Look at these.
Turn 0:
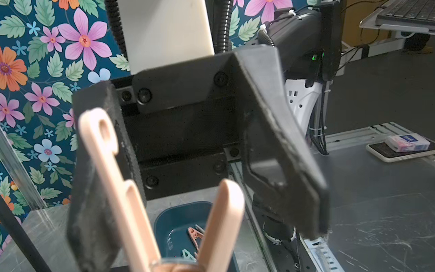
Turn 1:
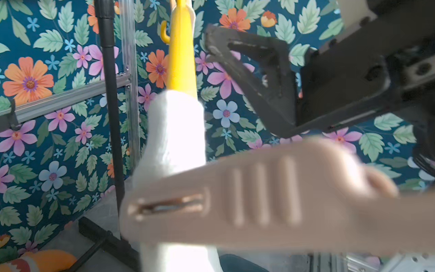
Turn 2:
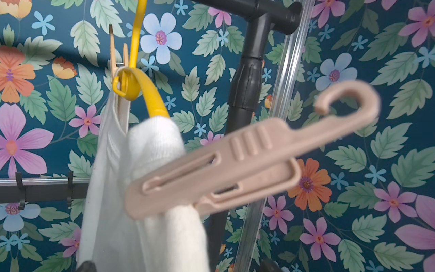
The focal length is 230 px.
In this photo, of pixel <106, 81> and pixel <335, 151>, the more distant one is pixel <335, 151>.
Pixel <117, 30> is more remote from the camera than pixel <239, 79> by 14.2 cm.
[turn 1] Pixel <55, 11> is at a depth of 49.5 cm.
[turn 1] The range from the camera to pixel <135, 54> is 75.1 cm.
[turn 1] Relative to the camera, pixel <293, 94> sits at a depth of 16.9 cm.
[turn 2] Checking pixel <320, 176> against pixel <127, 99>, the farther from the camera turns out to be pixel <320, 176>.
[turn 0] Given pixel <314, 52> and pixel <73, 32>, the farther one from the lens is pixel <73, 32>.
